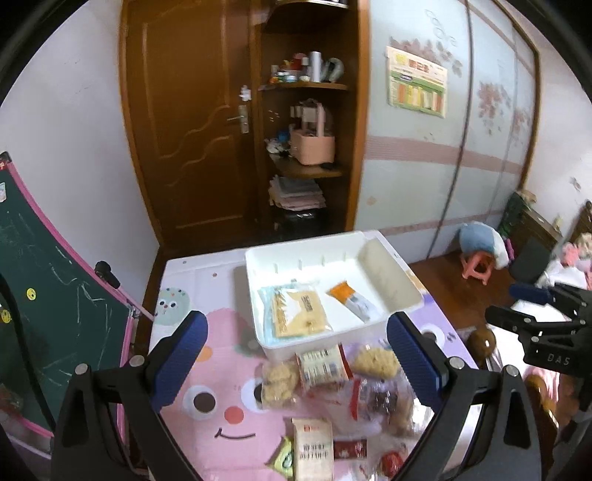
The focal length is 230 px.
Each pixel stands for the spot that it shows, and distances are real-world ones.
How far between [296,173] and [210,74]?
88.1cm

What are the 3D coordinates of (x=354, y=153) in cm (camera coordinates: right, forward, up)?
(26.1, 90.1, 42.4)

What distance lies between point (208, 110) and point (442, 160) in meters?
1.439

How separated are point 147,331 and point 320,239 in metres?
1.211

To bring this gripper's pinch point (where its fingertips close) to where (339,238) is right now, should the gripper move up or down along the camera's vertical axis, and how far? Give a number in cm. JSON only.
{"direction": "up", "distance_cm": 6.5}

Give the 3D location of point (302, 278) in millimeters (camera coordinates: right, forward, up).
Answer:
(19, 549, -67)

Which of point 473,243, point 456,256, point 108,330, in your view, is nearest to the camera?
point 108,330

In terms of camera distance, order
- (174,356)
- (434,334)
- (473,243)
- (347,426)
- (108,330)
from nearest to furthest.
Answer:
(174,356) < (347,426) < (434,334) < (108,330) < (473,243)

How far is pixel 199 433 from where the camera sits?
265mm

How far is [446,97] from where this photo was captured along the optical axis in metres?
0.790

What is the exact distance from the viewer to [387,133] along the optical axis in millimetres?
887

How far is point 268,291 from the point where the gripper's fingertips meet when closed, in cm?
39.4

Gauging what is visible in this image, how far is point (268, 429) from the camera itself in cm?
28.3

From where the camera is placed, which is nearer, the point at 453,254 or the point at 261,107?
the point at 261,107

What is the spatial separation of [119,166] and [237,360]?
133.8cm

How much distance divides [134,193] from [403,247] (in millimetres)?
1847

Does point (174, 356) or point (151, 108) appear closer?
point (174, 356)

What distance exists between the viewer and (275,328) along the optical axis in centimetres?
41.6

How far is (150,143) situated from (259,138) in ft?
2.442

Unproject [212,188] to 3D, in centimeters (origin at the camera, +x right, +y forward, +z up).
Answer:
(-57.3, 149.1, 44.0)

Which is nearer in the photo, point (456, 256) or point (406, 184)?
point (406, 184)

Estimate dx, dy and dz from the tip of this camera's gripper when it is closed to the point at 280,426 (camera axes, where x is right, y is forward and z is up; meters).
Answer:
(-0.022, 0.158, -0.250)

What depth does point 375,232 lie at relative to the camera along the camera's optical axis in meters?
0.706

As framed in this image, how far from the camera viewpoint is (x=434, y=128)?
904 mm

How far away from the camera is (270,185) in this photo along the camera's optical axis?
5.008 feet

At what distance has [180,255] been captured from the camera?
1631 millimetres

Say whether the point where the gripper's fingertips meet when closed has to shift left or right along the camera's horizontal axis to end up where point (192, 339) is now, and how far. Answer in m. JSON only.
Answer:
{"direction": "left", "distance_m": 0.046}
